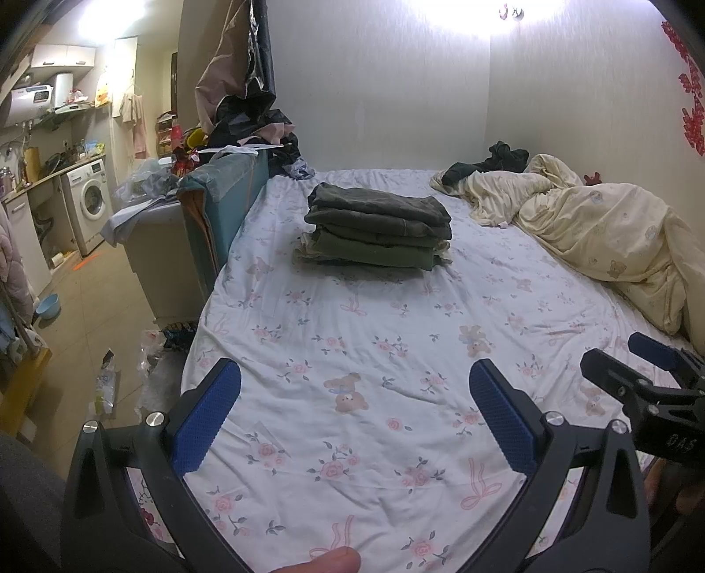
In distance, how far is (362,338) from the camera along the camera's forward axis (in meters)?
0.420

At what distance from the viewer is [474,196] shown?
111.5 centimetres

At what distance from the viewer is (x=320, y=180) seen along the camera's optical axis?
130.6cm

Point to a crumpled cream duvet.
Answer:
(607,233)

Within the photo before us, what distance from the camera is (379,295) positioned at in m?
0.521

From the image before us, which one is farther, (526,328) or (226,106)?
(226,106)

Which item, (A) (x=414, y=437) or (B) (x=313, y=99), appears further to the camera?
(B) (x=313, y=99)

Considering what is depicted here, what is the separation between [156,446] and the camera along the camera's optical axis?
0.166 ft

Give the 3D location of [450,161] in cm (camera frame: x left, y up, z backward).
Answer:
(-69.4, 86.2, -171.1)

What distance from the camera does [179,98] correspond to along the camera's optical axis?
113.6cm

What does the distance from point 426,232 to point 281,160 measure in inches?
43.60

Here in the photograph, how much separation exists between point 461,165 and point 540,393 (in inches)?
49.19

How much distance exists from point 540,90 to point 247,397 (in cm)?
186.1

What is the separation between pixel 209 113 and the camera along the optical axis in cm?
91.7

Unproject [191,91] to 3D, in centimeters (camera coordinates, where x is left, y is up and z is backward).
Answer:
(97.2, 114.7, -110.0)

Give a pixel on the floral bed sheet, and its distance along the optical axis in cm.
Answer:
(375, 352), 39.7 cm

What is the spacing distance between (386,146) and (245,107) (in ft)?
3.161

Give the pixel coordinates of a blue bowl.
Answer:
(48, 304)

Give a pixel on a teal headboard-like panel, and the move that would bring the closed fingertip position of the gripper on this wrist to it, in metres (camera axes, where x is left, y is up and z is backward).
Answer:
(220, 206), offset (0.278, 0.193, -0.373)

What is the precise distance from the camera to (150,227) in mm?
629

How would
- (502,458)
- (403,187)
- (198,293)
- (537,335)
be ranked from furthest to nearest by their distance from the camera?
(403,187) → (198,293) → (537,335) → (502,458)

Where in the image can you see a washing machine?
(90, 201)
